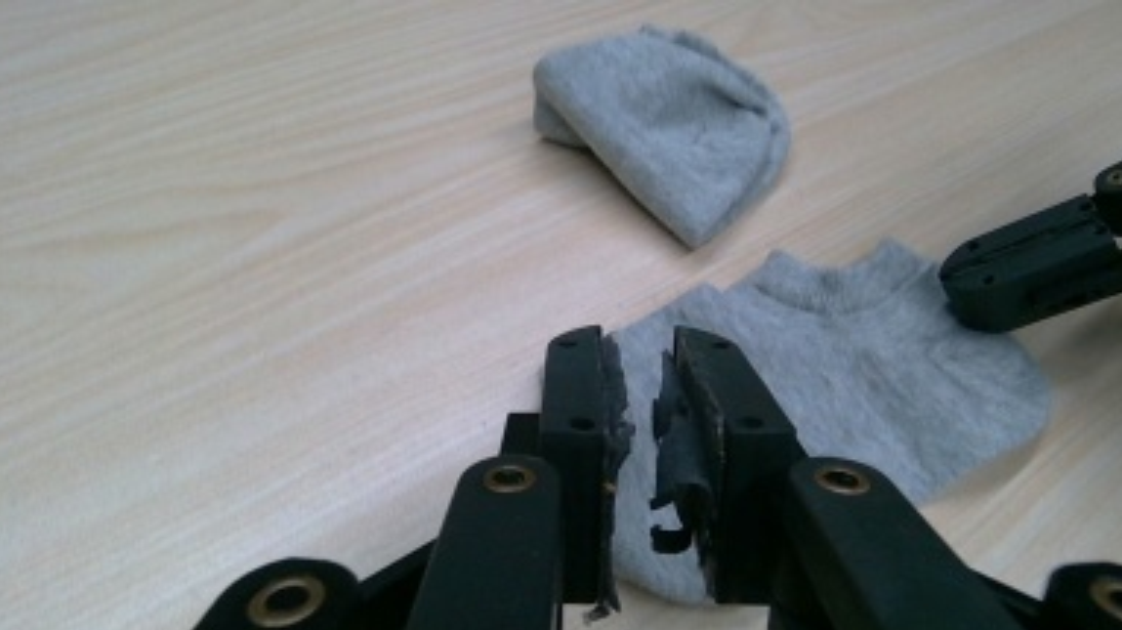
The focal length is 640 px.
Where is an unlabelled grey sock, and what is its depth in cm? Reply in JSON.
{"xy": [645, 98], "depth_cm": 21.4}
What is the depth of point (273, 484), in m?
0.148
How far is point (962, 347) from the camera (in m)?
0.186
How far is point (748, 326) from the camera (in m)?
0.182
